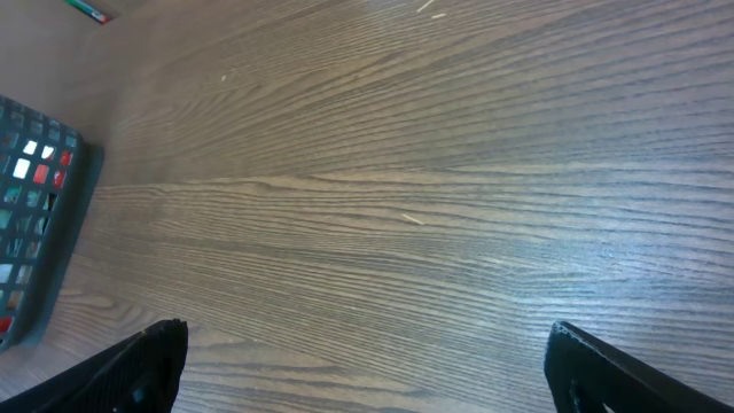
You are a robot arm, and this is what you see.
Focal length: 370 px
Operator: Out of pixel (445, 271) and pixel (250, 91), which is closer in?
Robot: pixel (445, 271)
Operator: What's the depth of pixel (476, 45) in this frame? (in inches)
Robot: 12.3 inches
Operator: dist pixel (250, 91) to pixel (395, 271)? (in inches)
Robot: 11.9 inches
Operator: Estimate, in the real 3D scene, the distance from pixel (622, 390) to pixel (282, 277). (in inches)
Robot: 12.3 inches
